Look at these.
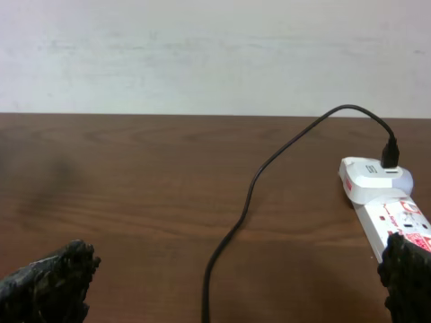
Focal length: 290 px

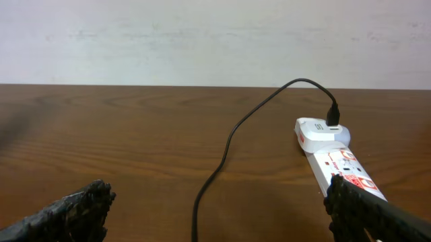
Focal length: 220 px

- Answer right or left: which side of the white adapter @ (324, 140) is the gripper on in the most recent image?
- left
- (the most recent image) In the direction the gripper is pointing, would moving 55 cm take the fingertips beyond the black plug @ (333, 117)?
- yes
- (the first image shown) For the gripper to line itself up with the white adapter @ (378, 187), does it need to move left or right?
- right
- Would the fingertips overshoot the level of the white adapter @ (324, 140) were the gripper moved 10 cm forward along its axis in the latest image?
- no
